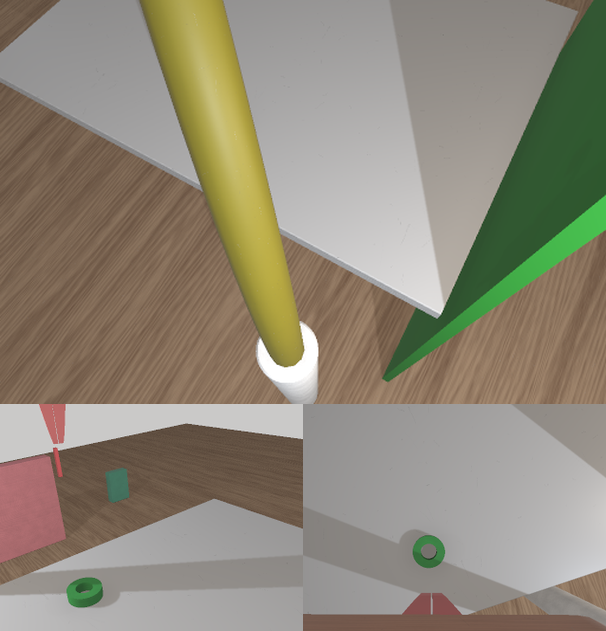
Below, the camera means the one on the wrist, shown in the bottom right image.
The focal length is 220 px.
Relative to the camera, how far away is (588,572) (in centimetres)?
48.4

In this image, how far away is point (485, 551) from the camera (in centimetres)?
45.7

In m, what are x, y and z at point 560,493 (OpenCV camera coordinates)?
(0.211, -0.047, 0.482)

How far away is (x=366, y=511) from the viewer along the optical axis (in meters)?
0.426

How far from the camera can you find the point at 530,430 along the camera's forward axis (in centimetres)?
47.8

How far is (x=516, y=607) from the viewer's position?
126.6 centimetres

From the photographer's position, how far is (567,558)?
0.479 meters

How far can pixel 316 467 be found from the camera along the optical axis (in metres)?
0.414

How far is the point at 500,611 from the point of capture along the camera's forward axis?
1.254m

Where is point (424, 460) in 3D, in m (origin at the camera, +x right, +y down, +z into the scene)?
(-0.066, -0.117, 0.446)

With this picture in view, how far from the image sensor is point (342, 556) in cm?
41.6
